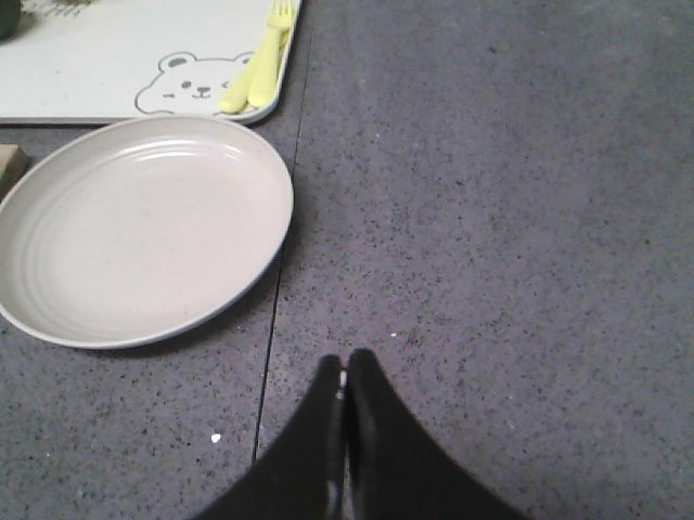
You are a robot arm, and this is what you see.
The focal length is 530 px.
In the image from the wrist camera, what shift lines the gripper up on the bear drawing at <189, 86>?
5.5 inches to the left, 1.5 inches up

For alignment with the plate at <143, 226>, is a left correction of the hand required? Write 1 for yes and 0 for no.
1

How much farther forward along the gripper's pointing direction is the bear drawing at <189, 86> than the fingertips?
15.8 inches

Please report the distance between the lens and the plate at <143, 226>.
14.7 inches

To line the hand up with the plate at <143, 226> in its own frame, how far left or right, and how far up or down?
5.6 inches to the left, 1.8 inches down

